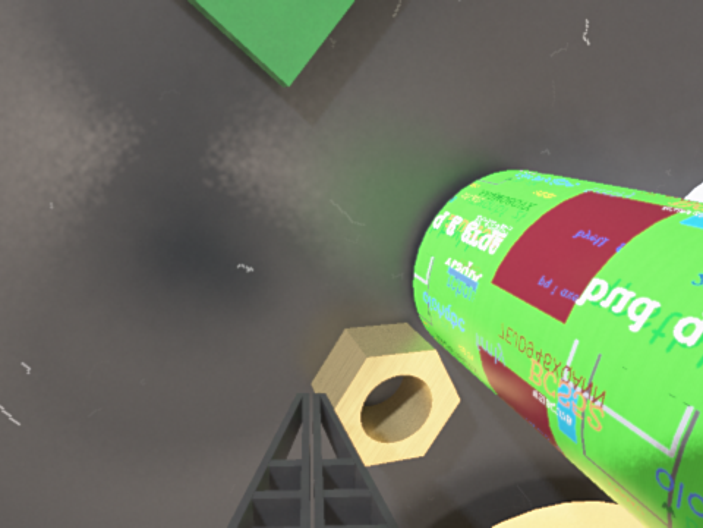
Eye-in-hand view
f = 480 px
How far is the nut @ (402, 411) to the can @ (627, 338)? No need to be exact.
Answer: 4 inches
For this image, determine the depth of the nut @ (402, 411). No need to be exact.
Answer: 6 inches
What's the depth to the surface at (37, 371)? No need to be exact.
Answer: 5 inches
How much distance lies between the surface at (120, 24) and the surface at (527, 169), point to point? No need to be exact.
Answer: 5 inches
